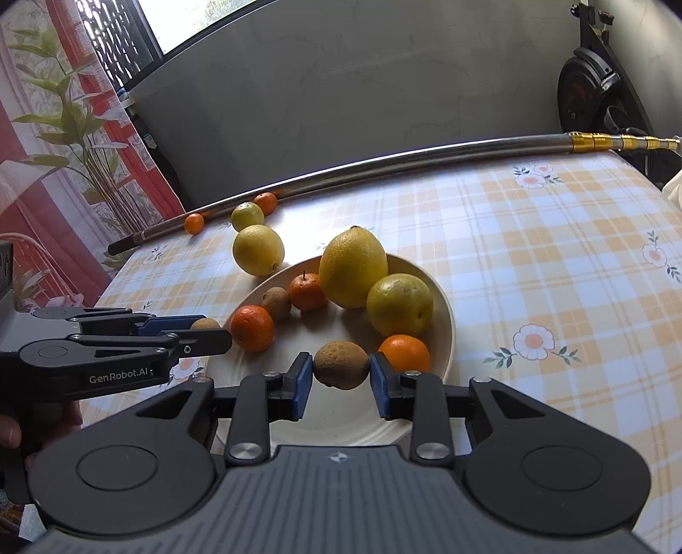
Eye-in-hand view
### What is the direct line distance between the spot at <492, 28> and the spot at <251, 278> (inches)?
53.3

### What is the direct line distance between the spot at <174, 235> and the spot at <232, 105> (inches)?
42.5

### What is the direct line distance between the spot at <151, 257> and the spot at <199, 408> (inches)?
22.5

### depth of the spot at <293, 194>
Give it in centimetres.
48.1

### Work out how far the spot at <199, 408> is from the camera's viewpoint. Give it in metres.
0.072

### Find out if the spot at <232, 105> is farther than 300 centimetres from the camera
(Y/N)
N

